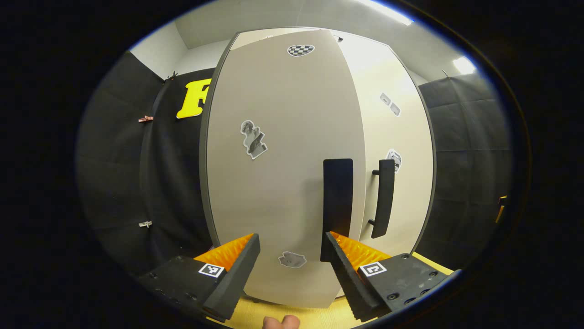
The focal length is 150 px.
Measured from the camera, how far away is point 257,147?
0.196m

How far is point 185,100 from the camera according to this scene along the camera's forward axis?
64.9 cm

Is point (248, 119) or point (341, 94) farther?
point (248, 119)

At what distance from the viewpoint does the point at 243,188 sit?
0.202 meters

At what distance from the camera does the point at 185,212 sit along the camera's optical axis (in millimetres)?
641

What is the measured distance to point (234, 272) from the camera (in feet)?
0.223

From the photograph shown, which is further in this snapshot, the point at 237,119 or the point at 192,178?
the point at 192,178

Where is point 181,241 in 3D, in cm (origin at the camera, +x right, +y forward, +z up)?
(-69.7, 61.0, -53.7)

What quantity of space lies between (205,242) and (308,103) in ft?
3.144

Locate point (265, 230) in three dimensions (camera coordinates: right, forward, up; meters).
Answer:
(-0.037, 0.192, -0.105)

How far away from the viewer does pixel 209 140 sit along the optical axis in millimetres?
224

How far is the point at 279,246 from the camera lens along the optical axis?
18.5cm

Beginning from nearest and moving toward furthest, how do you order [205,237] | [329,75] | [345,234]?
[345,234] → [329,75] → [205,237]

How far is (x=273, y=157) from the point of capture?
0.189m

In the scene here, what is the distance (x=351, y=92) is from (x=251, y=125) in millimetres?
149

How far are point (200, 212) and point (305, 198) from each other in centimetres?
76.2

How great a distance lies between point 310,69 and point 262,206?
0.781 ft

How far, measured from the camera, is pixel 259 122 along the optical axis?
195 millimetres

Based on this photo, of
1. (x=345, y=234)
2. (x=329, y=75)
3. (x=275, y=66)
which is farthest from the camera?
(x=275, y=66)

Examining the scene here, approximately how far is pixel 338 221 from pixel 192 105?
3.187 ft

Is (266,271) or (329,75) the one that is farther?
(266,271)

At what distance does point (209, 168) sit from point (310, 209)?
0.181 meters

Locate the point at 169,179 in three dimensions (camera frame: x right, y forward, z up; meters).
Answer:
(-0.697, 0.619, -0.086)
